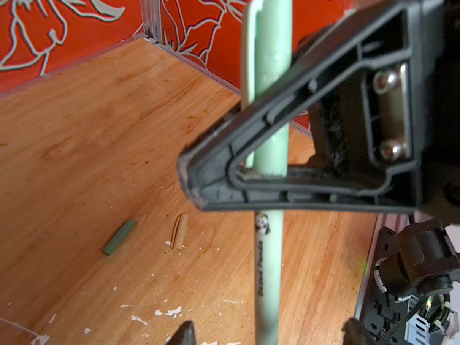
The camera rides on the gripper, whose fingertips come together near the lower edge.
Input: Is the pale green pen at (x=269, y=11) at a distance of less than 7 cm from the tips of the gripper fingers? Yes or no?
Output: No
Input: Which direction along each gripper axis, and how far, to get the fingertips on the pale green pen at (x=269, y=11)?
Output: Right 0.2 cm, up 9.7 cm, forward 3.2 cm
